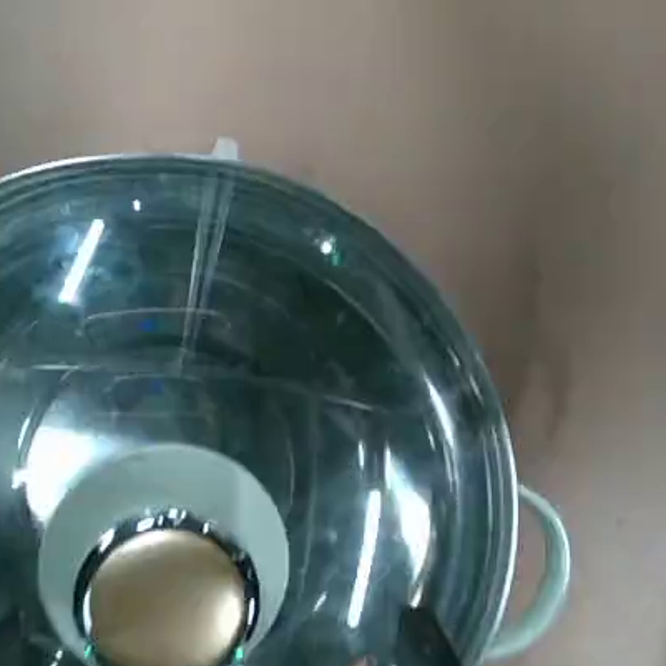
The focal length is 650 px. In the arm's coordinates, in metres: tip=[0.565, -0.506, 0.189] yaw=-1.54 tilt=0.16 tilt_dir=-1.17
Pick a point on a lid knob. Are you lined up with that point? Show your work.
Lid knob: pixel (166, 595)
Spot straight below the gripper: (212, 614)
Offset right in the picture ≈ -0.011 m
Offset up in the picture ≈ 0.005 m
Picture right, in the arm's axes = (cos(yaw), sin(yaw)) = (cos(-1.54), sin(-1.54)) = (0.031, -1.000)
Picture up, in the arm's axes = (-sin(yaw), cos(yaw)) = (1.000, 0.031)
Move = offset right × picture right + offset up × picture up = -0.011 × (0.031, -1.000) + 0.005 × (1.000, 0.031) = (0.005, 0.011) m
Goal = tip + move = (0.565, -0.506) + (0.005, 0.011) = (0.570, -0.495) m
Distance to move = √(0.005² + 0.011²) = 0.012 m
Lined up (within 0.02 m)? 0.012 < 0.02, so yes
